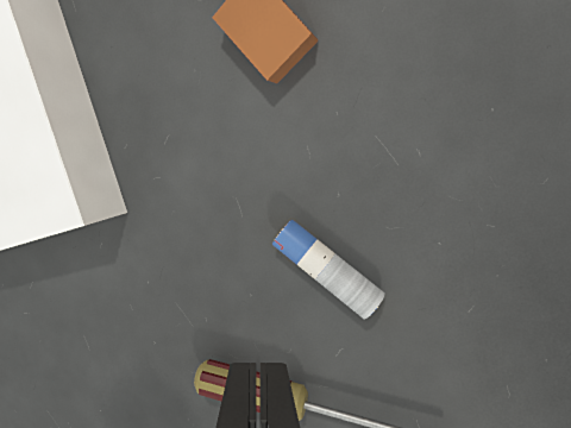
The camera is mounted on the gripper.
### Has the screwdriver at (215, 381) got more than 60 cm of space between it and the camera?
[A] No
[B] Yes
A

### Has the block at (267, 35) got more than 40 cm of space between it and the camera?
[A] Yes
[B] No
B

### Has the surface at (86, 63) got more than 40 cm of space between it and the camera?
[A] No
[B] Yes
A

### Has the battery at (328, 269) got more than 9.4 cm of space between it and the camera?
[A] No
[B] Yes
B

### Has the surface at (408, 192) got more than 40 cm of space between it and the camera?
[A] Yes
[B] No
B

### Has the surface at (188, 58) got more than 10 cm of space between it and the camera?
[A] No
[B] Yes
B

